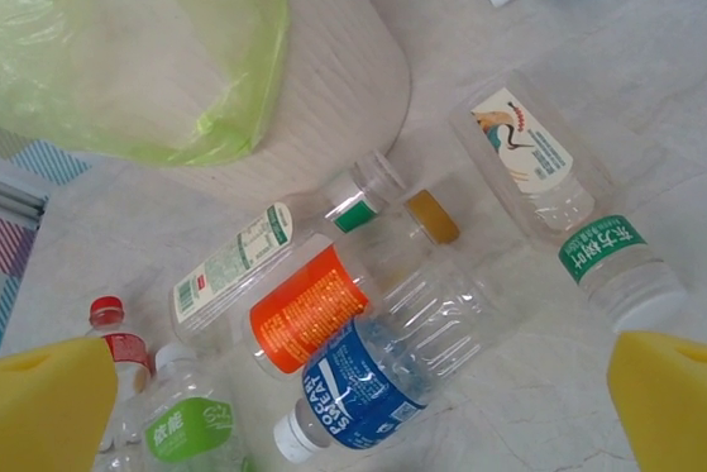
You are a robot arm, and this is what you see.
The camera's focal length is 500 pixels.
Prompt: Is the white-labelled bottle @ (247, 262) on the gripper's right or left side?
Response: left

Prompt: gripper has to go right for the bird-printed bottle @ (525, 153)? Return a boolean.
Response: true

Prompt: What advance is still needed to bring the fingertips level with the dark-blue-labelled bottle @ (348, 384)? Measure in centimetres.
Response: approximately 13 centimetres

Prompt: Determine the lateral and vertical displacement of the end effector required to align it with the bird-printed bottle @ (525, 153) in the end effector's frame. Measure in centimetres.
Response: right: 10 centimetres and down: 4 centimetres

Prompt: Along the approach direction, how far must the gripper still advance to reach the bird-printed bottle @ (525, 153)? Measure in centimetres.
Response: approximately 19 centimetres

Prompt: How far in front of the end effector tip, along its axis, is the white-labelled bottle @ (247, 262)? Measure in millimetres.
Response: approximately 229 millimetres

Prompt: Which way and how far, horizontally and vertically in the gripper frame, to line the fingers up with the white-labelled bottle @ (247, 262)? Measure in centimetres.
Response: left: 8 centimetres and down: 15 centimetres

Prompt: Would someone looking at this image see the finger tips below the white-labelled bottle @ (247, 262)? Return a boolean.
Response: true

